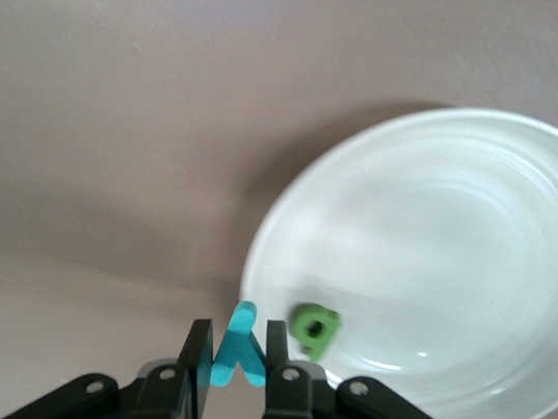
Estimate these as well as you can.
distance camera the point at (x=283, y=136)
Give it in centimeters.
20.0 cm.
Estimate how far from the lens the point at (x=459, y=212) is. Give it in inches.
8.3 in.
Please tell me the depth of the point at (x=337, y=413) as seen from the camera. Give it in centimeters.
11.0 cm.
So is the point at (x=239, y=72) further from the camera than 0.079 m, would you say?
Yep.
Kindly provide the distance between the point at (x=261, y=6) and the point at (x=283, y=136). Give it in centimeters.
6.0 cm.
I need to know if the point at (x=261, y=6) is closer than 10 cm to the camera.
Nope.
